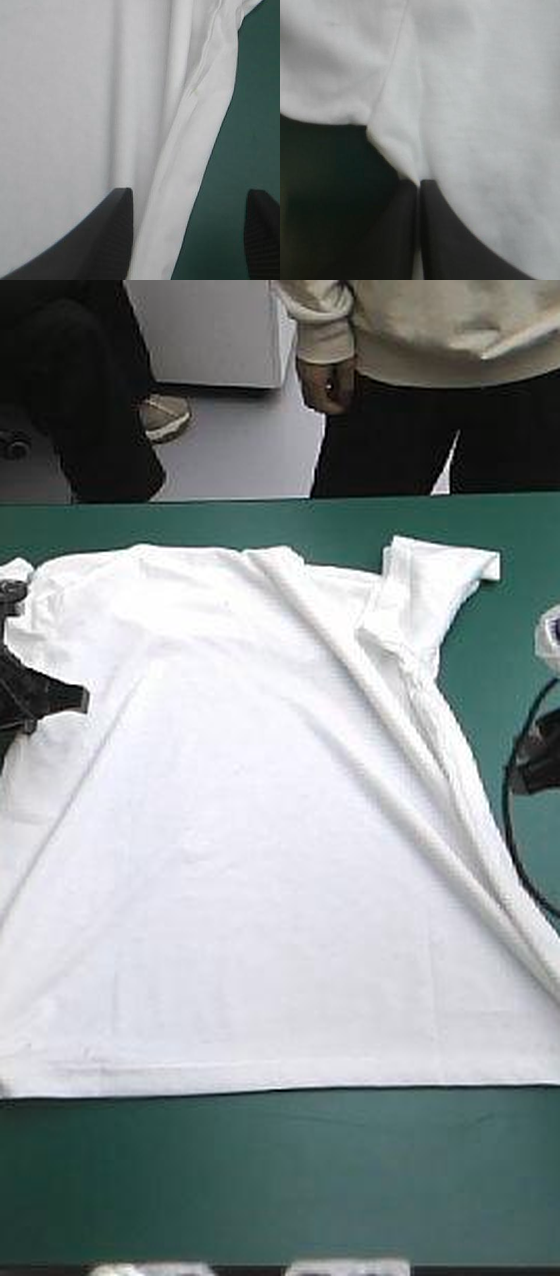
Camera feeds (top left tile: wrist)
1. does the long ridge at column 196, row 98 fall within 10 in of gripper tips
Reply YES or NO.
YES
